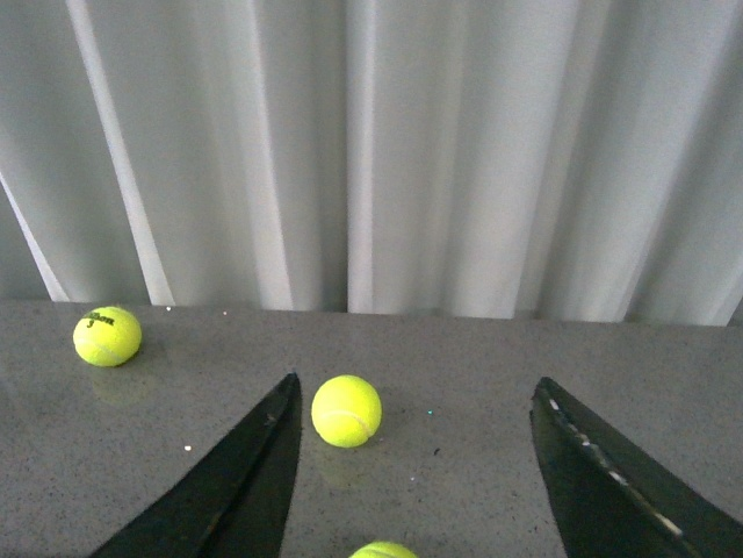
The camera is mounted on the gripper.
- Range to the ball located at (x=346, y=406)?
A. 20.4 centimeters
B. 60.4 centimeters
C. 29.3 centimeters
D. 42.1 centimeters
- D
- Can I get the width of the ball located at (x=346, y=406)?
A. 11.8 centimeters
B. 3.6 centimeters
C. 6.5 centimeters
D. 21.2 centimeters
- C
